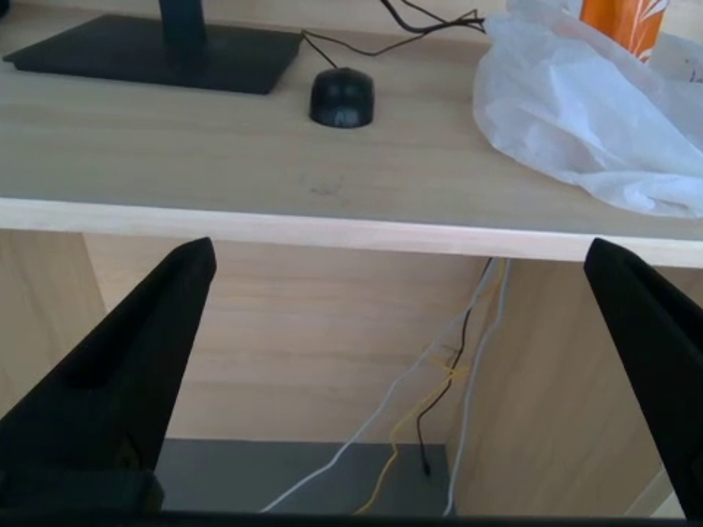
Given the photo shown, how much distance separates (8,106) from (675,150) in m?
0.432

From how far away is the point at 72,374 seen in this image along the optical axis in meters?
0.081

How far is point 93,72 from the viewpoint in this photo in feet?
1.274

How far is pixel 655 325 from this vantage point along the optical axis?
9.6 centimetres

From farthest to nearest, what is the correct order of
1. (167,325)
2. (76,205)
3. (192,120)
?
(192,120) → (76,205) → (167,325)

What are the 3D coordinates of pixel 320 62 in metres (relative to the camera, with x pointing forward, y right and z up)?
(0.480, -0.032, 0.204)

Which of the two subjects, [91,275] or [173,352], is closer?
[173,352]

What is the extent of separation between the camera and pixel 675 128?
26.4 cm

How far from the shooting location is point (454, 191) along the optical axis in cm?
27.8

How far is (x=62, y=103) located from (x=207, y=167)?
0.151 m

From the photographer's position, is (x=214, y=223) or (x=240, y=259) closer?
(x=214, y=223)

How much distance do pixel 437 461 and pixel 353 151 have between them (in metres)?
0.930

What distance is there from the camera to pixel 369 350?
924 mm

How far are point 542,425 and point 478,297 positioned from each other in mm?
249

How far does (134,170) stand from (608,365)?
49.2 cm

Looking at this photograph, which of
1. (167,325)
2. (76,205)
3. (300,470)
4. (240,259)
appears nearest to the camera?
(167,325)

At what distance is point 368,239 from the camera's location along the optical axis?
0.248 m

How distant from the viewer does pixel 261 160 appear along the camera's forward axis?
0.292 meters

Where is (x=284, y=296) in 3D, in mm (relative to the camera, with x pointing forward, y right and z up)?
(847, -119, -59)

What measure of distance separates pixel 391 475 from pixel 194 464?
439mm

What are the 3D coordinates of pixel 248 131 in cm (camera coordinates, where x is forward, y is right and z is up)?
(32.7, -7.1, 9.1)

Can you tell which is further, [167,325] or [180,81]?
[180,81]

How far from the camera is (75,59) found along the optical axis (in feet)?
1.325
